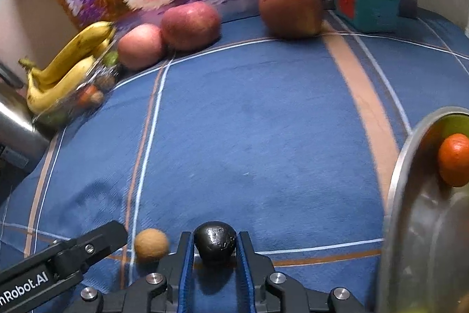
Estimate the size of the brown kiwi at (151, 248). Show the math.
Actual span ~ 2.3 cm
Edges: (147, 228), (155, 261)
Apparent span = sqrt((155 - 147)**2 + (261 - 228)**2) = 34 px
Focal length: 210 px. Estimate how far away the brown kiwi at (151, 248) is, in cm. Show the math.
Depth = focal length * actual span / apparent span = 210 * 2.3 / 34 = 14.2 cm
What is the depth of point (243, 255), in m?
0.096
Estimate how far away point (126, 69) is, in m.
0.282
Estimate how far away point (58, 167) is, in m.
0.258
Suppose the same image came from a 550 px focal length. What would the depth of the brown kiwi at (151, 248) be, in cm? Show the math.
Depth = focal length * actual span / apparent span = 550 * 2.3 / 34 = 37.2 cm
